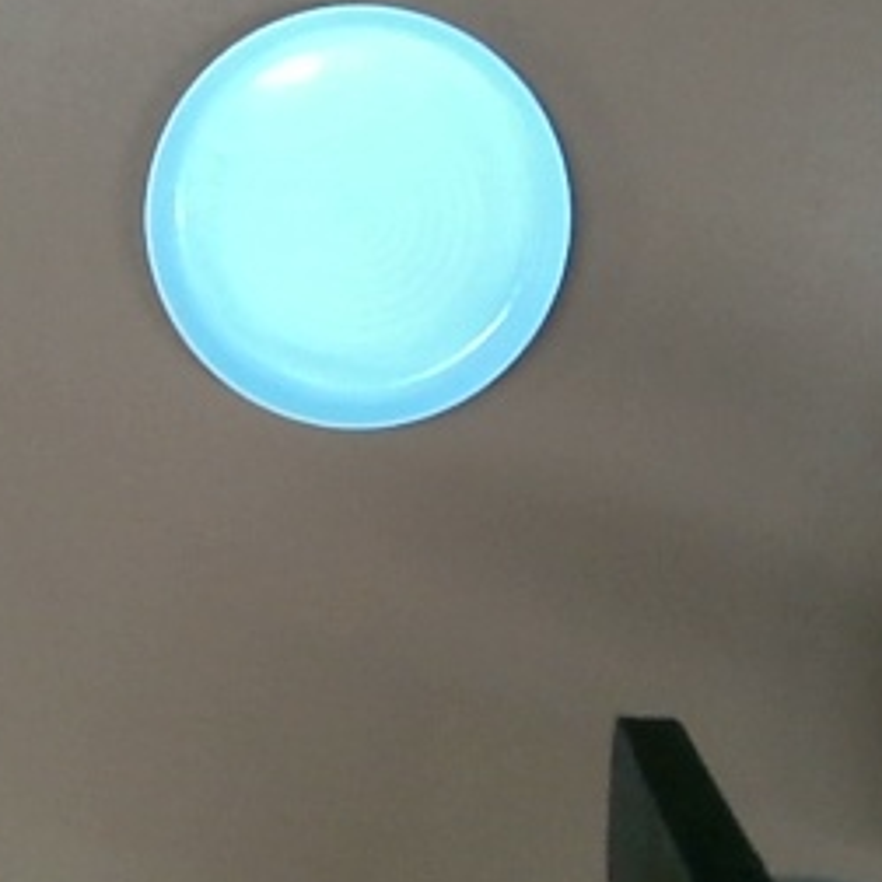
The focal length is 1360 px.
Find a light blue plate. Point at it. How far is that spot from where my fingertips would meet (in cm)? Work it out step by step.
Where the fingertips would meet: at (209, 794), depth ≈ 16.4 cm
Light blue plate: at (358, 211), depth ≈ 61.3 cm
Forward = object depth − fingertip depth = 61.3 − 16.4 = 44.9 cm
Right of the fingertips ≈ 3.9 cm
Down from the fingertips ≈ -9.4 cm
Total distance = √(forward² + right² + down²) = √(44.9² + 3.9² + (-9.4)²) = 46.0 cm
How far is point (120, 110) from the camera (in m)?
0.62
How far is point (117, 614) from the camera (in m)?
0.65
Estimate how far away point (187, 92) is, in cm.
61.7
